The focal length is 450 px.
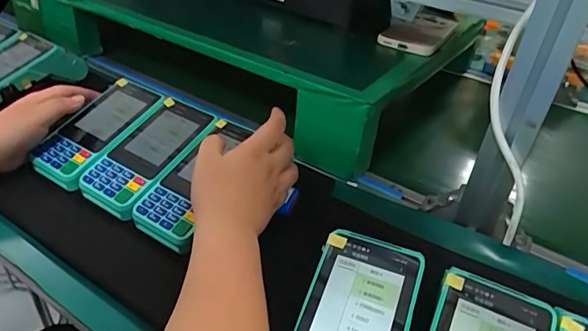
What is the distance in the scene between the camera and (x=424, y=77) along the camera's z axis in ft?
1.827

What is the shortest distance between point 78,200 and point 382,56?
1.430ft

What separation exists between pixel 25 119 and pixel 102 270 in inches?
7.19

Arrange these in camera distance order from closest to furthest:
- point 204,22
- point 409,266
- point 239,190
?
point 409,266, point 239,190, point 204,22

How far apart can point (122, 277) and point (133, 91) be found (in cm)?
23.6

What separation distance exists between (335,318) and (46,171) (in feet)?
1.103

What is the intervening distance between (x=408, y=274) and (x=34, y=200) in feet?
1.188

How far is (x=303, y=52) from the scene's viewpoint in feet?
2.311

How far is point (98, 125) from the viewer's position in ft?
1.648

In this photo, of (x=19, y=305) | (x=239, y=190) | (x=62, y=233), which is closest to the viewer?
(x=239, y=190)

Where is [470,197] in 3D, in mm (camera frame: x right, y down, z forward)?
(179, 33, 459)

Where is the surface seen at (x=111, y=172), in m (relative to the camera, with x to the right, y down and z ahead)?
(-0.183, 0.007, 0.453)

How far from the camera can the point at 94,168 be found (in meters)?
0.458

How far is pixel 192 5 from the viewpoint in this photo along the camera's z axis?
81.2cm

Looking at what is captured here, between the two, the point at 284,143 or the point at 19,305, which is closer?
the point at 284,143

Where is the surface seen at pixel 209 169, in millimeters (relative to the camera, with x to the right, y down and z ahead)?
(-71, 3, 381)

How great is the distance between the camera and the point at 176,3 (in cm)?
83.3

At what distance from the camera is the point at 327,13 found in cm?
69.2

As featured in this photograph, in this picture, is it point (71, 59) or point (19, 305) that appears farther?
point (19, 305)

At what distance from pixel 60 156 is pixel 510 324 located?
1.442ft

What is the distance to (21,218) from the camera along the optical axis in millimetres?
430

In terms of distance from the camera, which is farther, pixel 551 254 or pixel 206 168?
pixel 551 254

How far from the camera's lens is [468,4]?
47.8 centimetres
